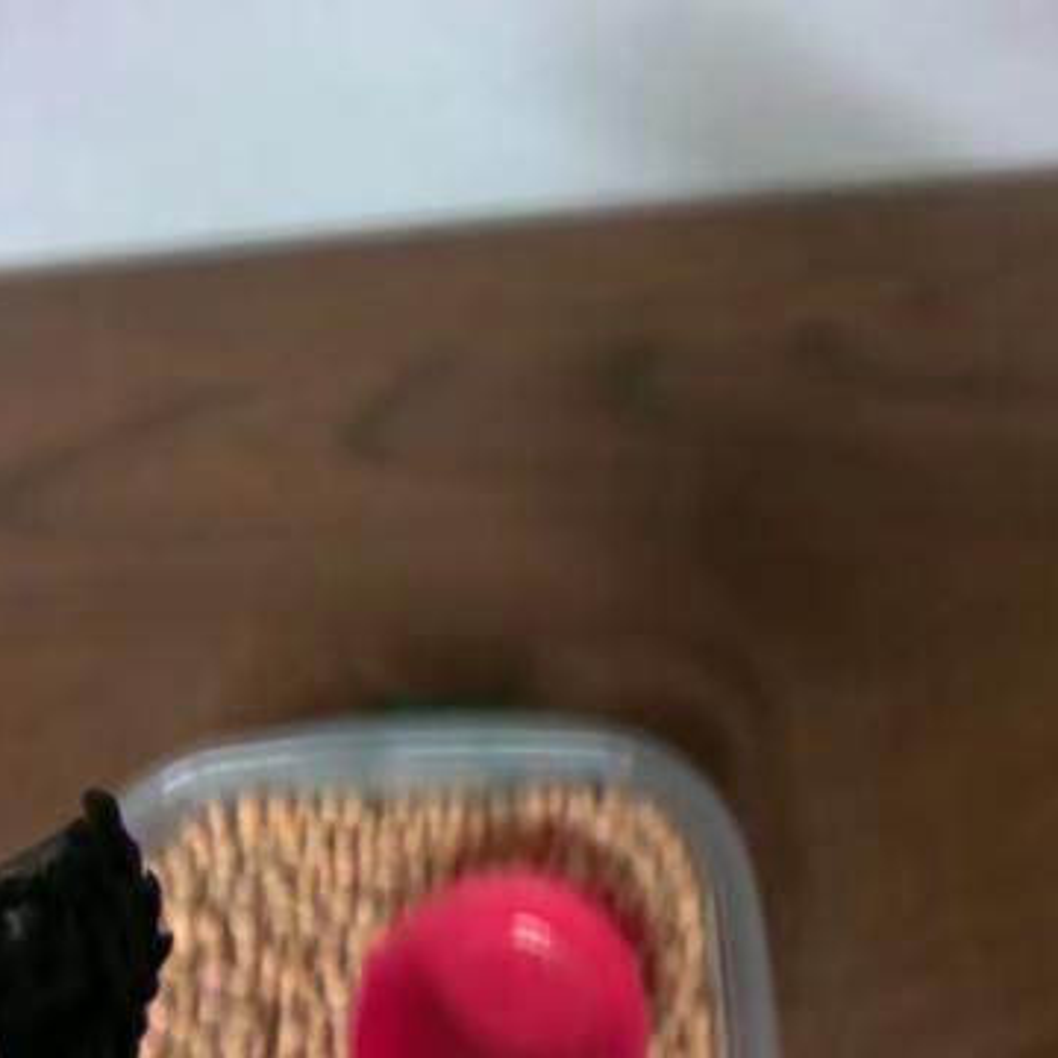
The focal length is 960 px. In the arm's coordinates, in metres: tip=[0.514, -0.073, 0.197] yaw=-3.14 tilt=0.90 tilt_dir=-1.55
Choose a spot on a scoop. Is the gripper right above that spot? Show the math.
Scoop: pixel (501, 980)
Going straight down, the gripper lands at: (602, 949)
Offset right in the picture ≈ -0.023 m
Offset up in the picture ≈ -0.007 m
Picture right, in the arm's axes = (cos(yaw), sin(yaw)) = (cos(-3.14), sin(-3.14)) = (-1.000, -0.002)
Picture up, in the arm's axes = (-sin(yaw), cos(yaw)) = (0.002, -1.000)
Move = offset right × picture right + offset up × picture up = -0.023 × (-1.000, -0.002) + (-0.007) × (0.002, -1.000) = (0.023, 0.007) m
New position = tip + move = (0.514, -0.073) + (0.023, 0.007) = (0.537, -0.066) m
Length of the move = √(0.023² + 0.007²) = 0.024 m
Lined up (within 0.02 m)? 0.024 ≥ 0.02, so no
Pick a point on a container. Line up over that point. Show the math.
Container: pixel (383, 753)
Going straight down, the gripper lands at: (602, 949)
Offset right in the picture ≈ -0.053 m
Offset up in the picture ≈ 0.043 m
Picture right, in the arm's axes = (cos(yaw), sin(yaw)) = (cos(-3.14), sin(-3.14)) = (-1.000, -0.002)
Picture up, in the arm's axes = (-sin(yaw), cos(yaw)) = (0.002, -1.000)
Move = offset right × picture right + offset up × picture up = -0.053 × (-1.000, -0.002) + 0.043 × (0.002, -1.000) = (0.053, -0.043) m
New position = tip + move = (0.514, -0.073) + (0.053, -0.043) = (0.567, -0.116) m
Length of the move = √(0.053² + (-0.043)²) = 0.068 m
Lined up to begin with (within 0.02 m)? 0.068 ≥ 0.02, so no
